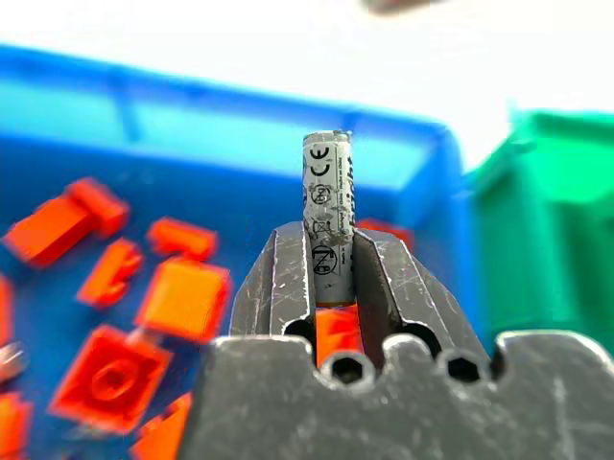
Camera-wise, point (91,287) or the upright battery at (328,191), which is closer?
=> The upright battery at (328,191).
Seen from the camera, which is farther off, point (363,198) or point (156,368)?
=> Point (363,198).
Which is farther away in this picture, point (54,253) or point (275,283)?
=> Point (54,253).
